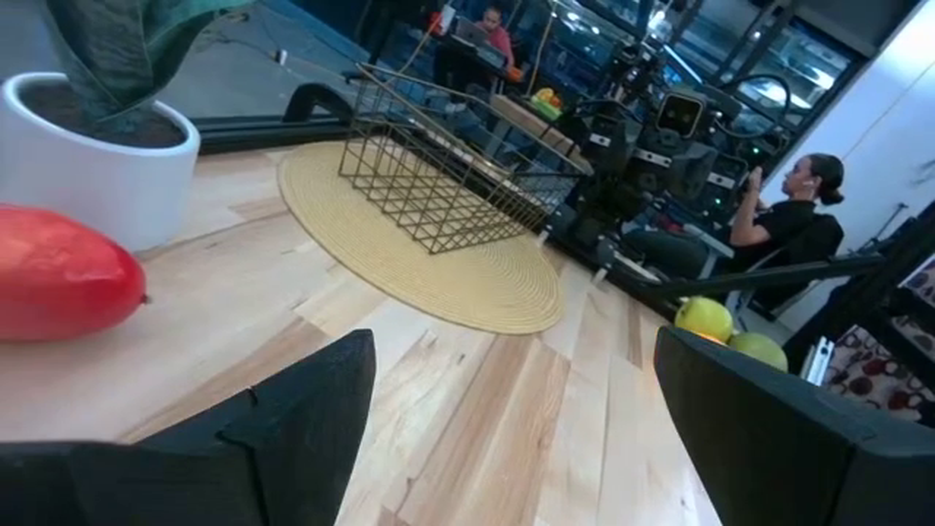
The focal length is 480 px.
**Tell me which way, left or right, the TCP should go for the fruit at 73,279.
A. right B. left**
B. left

**After going 7.6 inches forward, am I still short of the fruit at 73,279?
A. No B. Yes**
A. No

